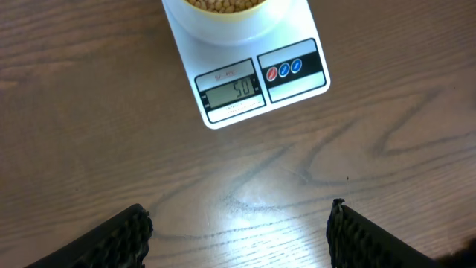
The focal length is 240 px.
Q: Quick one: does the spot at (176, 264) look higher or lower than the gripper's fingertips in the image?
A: lower
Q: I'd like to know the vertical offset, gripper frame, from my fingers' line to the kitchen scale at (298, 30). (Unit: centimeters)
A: up: 5.9 centimeters
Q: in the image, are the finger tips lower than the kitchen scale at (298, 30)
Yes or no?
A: yes
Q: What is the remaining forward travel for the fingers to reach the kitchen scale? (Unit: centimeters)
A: 21.8 centimeters
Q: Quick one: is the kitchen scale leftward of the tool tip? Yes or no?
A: no
